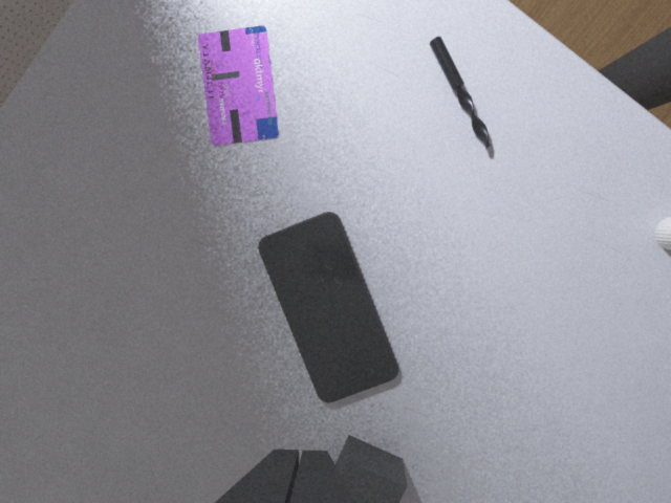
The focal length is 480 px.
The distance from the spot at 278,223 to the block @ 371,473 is 200 millimeters.
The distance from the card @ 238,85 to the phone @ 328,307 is 187 millimeters.
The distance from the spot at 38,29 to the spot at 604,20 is 1280 millimeters.
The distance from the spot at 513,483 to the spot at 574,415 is 74 millimeters.
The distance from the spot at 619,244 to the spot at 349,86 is 240 millimeters.
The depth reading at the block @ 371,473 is 352 millimeters.
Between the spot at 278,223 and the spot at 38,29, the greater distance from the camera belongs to the spot at 38,29.
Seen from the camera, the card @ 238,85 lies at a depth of 375 millimeters.
